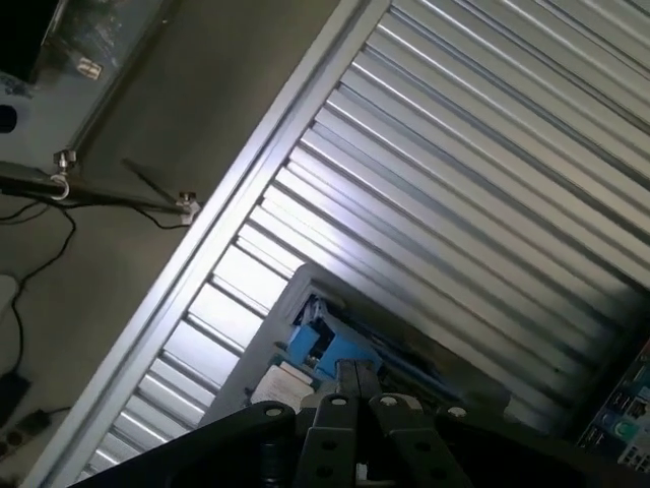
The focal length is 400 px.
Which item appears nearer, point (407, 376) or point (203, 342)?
point (407, 376)

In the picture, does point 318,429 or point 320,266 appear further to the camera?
point 320,266

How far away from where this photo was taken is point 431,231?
34.5 centimetres

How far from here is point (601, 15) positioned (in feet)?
1.131

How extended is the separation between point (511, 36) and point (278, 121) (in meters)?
0.216

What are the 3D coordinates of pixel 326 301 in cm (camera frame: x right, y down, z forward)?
(0.2, 3.9, 29.6)

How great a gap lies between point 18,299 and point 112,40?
797mm

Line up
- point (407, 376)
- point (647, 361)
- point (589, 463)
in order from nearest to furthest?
1. point (589, 463)
2. point (407, 376)
3. point (647, 361)

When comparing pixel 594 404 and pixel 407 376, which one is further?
pixel 594 404

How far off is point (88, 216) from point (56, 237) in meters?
0.118

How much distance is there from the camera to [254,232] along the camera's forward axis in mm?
346

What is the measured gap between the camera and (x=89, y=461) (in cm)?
34.5

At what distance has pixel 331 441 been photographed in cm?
8.5

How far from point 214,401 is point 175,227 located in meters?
0.925

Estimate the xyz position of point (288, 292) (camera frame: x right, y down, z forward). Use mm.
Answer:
(-30, 37, 340)

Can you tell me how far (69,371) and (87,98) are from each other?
78.2 cm

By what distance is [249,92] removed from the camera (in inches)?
45.93

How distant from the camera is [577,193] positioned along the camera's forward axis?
0.344 meters

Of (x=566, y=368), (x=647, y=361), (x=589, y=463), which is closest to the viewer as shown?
(x=589, y=463)

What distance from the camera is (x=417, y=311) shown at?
1.132 feet

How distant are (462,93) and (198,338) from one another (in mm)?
312

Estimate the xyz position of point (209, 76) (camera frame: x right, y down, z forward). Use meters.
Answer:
(-0.337, -0.505, 1.169)

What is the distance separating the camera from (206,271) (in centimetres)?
34.4
